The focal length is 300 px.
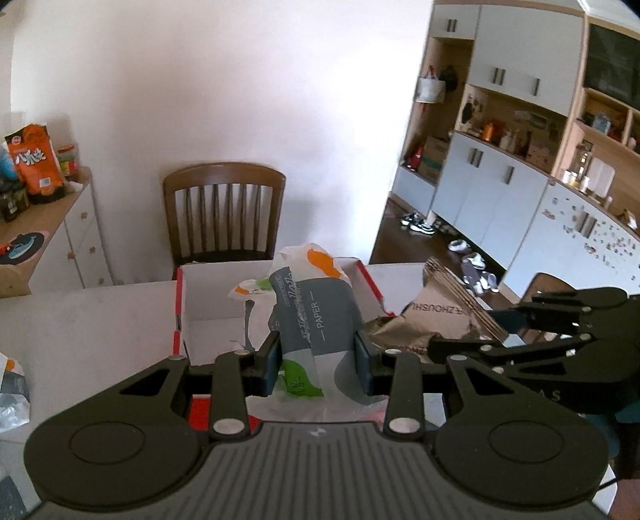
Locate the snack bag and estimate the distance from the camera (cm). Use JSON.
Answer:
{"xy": [436, 316], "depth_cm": 19.8}

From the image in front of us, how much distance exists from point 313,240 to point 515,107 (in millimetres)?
2133

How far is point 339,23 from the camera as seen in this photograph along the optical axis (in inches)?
32.37

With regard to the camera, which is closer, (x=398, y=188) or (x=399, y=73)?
(x=399, y=73)

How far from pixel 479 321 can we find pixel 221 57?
1.031 meters

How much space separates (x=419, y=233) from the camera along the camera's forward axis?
103.80 inches

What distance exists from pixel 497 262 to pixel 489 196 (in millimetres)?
522

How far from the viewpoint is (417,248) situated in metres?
2.426

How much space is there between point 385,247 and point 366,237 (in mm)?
891

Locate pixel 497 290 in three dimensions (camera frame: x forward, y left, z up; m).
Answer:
(2.032, -1.409, -0.187)

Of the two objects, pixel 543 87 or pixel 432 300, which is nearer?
pixel 432 300

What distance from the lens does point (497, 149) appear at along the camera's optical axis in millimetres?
1876

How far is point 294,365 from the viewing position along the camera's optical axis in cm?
12.6

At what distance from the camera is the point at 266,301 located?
150 millimetres

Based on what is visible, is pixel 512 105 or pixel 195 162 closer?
pixel 195 162

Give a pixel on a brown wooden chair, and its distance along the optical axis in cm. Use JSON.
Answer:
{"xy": [224, 212], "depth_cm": 111.7}

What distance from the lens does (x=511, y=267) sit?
6.326 feet

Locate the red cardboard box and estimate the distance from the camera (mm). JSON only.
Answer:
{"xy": [180, 316], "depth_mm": 326}

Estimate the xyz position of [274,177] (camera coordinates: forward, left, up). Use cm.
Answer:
(105.1, 15.4, 32.3)

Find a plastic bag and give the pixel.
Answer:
(12, 396)

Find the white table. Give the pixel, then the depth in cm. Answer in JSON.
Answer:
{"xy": [80, 320], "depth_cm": 38.6}

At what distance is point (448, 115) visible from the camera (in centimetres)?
242.5
